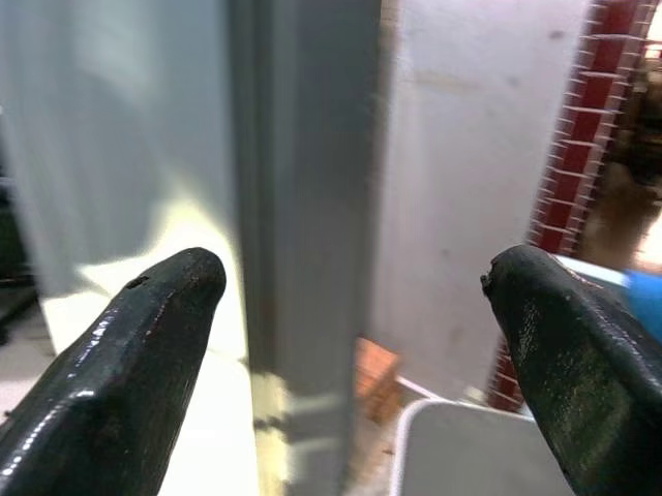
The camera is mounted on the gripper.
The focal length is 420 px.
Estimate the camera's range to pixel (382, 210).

Approximately 0.943 meters

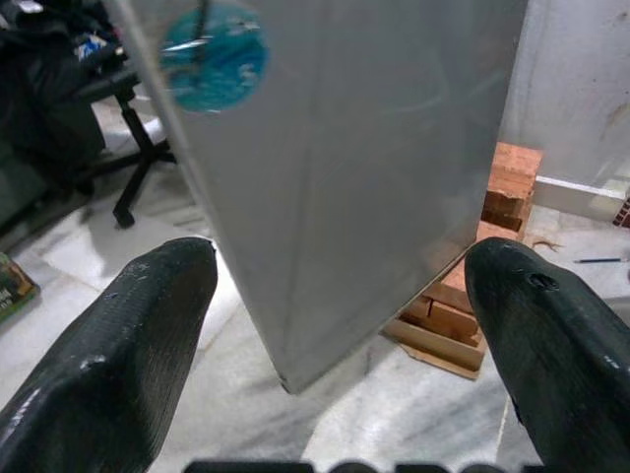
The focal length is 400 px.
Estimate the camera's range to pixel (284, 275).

Approximately 0.438 meters

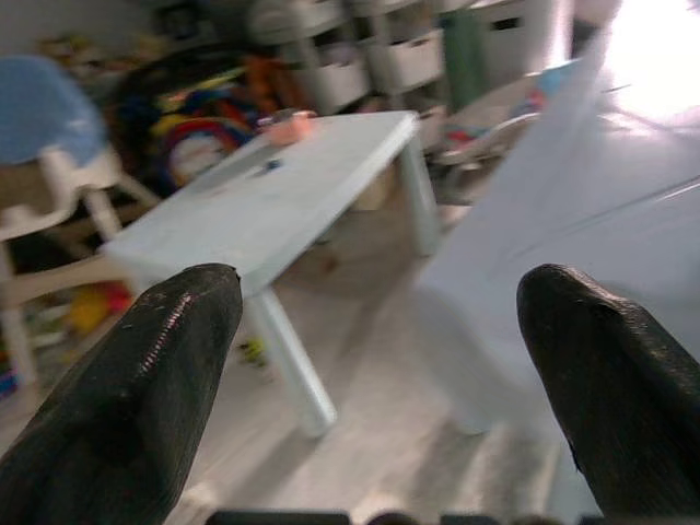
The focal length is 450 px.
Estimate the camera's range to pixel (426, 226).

Approximately 1.298 meters

